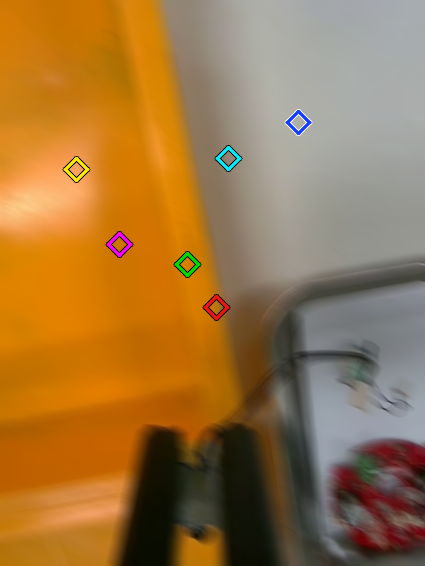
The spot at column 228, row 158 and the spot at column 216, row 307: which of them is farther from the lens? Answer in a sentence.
That would be the spot at column 228, row 158.
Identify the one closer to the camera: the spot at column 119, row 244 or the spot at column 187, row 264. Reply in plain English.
The spot at column 187, row 264, by the look of it.
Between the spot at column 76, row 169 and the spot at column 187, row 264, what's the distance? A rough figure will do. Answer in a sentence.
My estimate is 11 cm.
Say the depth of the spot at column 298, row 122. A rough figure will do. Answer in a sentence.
That's 21 cm.
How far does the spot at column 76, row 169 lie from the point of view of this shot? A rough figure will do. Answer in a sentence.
It's about 21 cm away.
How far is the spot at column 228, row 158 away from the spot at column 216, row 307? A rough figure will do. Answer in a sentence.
It comes to 10 cm.
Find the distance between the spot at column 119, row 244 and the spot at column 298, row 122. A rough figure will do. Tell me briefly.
Roughly 14 cm.
